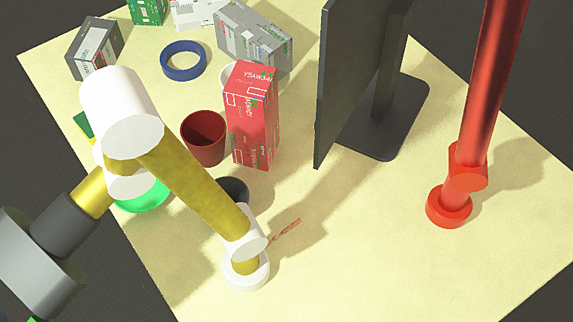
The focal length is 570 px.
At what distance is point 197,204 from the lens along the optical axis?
67.2cm

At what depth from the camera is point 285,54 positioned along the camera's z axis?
113.8 cm

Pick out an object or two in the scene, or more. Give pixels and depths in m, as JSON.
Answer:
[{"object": "monitor", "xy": [356, 54], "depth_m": 0.817}, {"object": "cup", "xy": [205, 135], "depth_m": 1.081}, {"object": "box", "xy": [197, 3], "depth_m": 1.213}]

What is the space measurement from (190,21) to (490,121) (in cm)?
73.0

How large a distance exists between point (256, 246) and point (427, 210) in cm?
34.2

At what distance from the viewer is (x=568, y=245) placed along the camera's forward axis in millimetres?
980

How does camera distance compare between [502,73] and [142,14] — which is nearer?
[502,73]

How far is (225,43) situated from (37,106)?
1269 millimetres

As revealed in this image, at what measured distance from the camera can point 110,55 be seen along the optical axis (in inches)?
46.76

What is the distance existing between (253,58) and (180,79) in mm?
162

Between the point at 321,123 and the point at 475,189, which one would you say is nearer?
the point at 321,123

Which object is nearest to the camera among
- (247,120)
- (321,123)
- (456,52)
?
(321,123)

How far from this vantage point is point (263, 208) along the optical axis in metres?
1.02

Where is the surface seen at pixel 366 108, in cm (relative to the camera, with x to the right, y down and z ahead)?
(15.8, -10.5, 113.1)

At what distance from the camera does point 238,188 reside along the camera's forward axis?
98.4cm

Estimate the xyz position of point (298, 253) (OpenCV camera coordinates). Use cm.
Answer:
(2.0, 15.8, 97.5)

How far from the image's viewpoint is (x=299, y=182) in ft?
3.45

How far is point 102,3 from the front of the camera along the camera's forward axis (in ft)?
8.11
